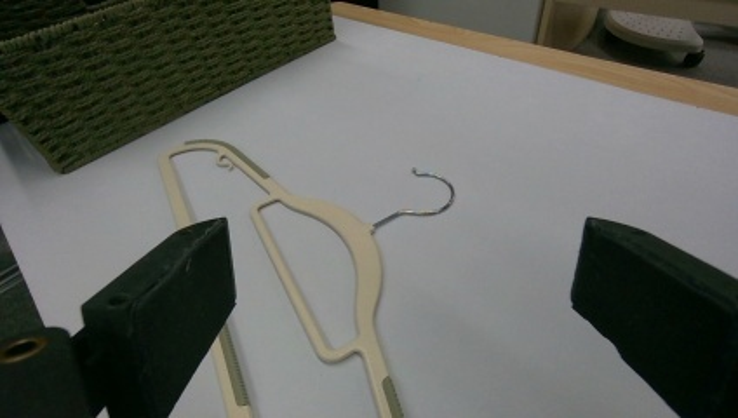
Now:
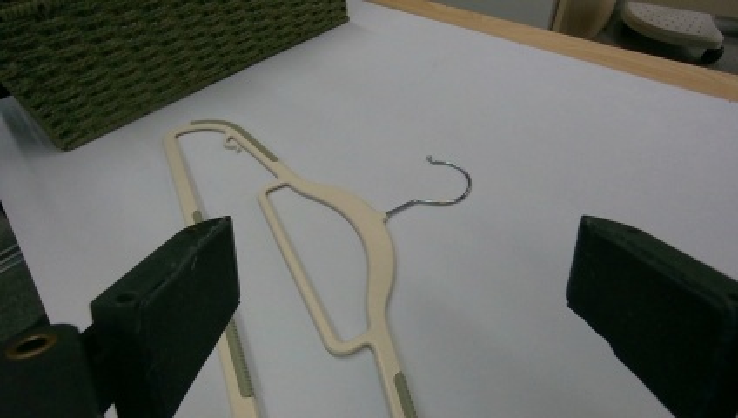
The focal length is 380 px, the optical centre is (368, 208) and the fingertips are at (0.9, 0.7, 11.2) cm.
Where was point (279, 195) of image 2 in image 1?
[270, 211]
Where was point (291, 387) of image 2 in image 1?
[284, 395]
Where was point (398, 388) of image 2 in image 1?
[386, 392]
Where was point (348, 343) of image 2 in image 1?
[339, 351]
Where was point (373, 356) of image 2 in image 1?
[362, 362]
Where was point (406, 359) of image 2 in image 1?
[394, 364]
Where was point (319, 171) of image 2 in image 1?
[308, 186]
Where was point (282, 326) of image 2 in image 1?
[275, 337]
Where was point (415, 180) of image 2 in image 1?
[400, 192]
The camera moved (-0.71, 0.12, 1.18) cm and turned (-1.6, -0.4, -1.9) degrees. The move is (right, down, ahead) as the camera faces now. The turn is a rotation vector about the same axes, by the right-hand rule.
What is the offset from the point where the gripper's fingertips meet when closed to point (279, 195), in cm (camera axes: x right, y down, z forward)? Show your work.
In image 1: (270, 211)
Lens distortion: small
With the camera's turn undone = (270, 211) rotated by (1.6, 0.4, 1.9) degrees = (273, 197)
Disparity in x = 273 − 279 = -6 px, too small to triangulate
Depth ≈ 29.7 cm
Right of the camera = (x − centre x) × depth / focal length = (279 − 368) × 29.7 / 380 = -7.0 cm
Down from the camera = (y − centre y) × depth / focal length = (195 − 208) × 29.7 / 380 = -1.0 cm
Offset = (right, down, depth) − fingertips = (-7.0, -1.0, 29.7) − (0.9, 0.7, 11.2) = (-7.9, -1.7, 18.5) cm
Is that point where the fingertips would close? no
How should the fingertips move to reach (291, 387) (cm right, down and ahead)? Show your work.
In image 1: (284, 395)
Lens distortion: small
With the camera's turn undone = (284, 395) rotated by (1.6, 0.4, 1.9) degrees = (282, 379)
Disparity in x = 282 − 291 = -9 px, too small to triangulate
Depth ≈ 19.7 cm
Right of the camera = (x − centre x) × depth / focal length = (291 − 368) × 19.7 / 380 = -4.0 cm
Down from the camera = (y − centre y) × depth / focal length = (387 − 208) × 19.7 / 380 = 9.3 cm
Offset = (right, down, depth) − fingertips = (-4.0, 9.3, 19.7) − (0.9, 0.7, 11.2) = (-4.9, 8.6, 8.5) cm
Is that point where the fingertips would close? no
